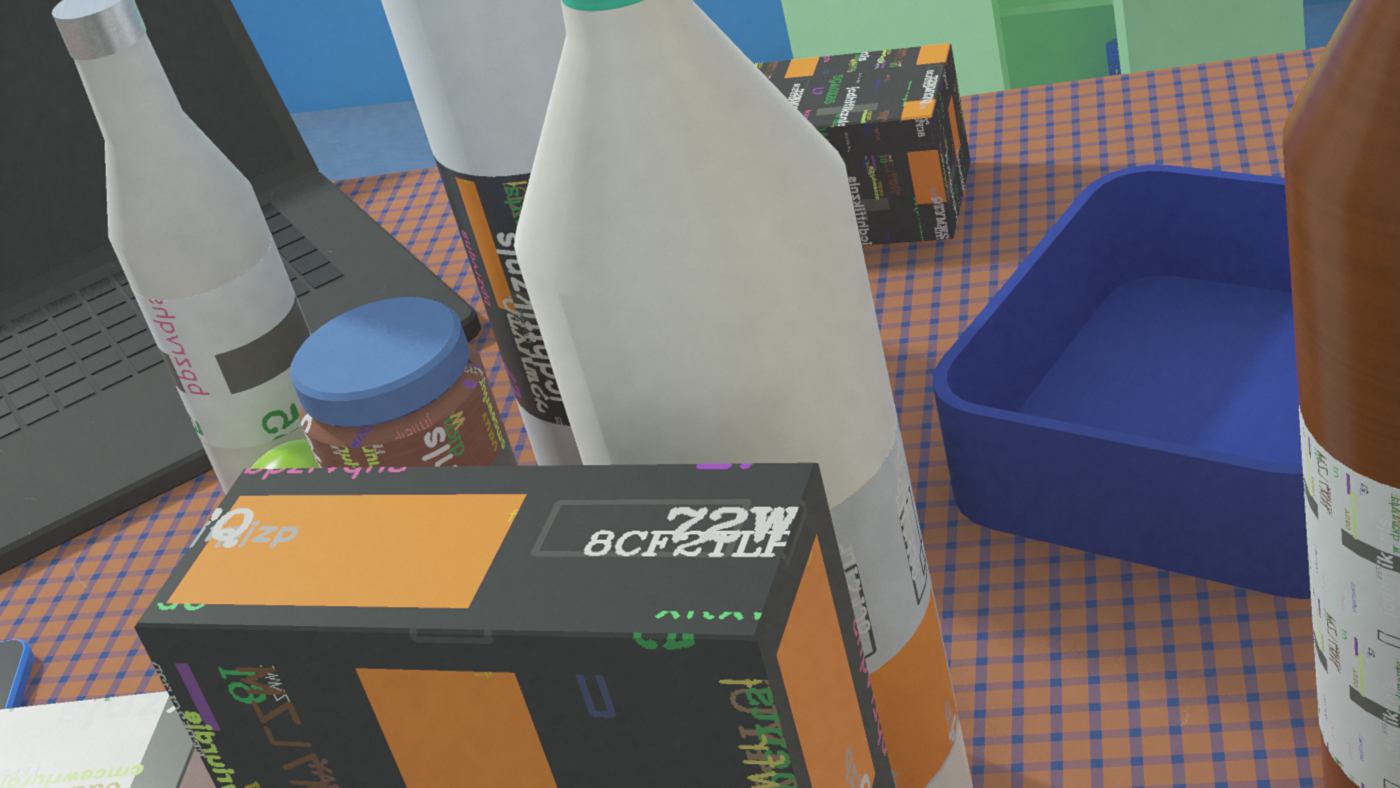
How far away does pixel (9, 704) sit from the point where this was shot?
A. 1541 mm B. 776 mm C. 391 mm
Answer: B. 776 mm
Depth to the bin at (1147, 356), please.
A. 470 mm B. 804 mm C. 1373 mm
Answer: B. 804 mm
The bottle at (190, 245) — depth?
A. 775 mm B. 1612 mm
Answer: A. 775 mm
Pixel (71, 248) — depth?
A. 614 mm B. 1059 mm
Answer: B. 1059 mm
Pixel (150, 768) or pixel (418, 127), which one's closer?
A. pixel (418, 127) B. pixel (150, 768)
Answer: B. pixel (150, 768)
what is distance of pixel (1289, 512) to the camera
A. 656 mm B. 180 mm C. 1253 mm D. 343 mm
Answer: A. 656 mm
